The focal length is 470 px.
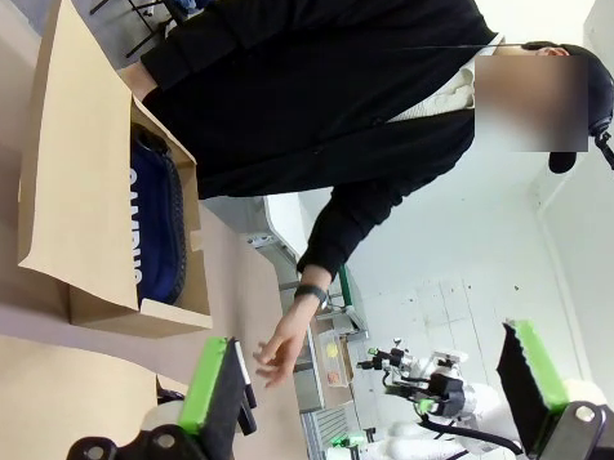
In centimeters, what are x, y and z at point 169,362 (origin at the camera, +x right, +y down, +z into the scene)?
(-18.9, 18.0, 60.3)

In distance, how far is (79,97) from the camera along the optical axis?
341mm

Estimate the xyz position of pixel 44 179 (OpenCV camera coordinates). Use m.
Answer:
(-0.171, -0.031, 0.271)

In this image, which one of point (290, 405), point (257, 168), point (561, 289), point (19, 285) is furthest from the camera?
point (561, 289)

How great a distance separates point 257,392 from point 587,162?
267.5cm

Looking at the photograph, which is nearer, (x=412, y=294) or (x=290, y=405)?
(x=290, y=405)

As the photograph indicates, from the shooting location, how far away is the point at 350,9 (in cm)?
64.1

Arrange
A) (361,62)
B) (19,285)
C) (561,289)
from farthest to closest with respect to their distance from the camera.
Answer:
(561,289) > (361,62) > (19,285)

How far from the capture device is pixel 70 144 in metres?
0.32

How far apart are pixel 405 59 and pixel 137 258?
49.0cm

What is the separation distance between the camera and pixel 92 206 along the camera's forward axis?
35.0 cm

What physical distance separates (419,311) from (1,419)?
332.4 cm

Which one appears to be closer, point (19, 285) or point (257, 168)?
point (19, 285)

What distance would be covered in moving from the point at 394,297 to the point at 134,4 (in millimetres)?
2681

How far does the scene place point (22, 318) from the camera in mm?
355

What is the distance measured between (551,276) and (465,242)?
735 mm

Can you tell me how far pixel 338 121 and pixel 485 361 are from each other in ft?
9.30

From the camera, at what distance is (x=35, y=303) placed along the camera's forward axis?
377mm

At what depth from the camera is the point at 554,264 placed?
10.651 feet

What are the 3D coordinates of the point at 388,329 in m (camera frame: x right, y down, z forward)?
(0.598, 0.737, 3.370)

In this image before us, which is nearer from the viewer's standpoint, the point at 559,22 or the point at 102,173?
the point at 102,173

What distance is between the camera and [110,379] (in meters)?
0.34

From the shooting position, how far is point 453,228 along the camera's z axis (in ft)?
11.82
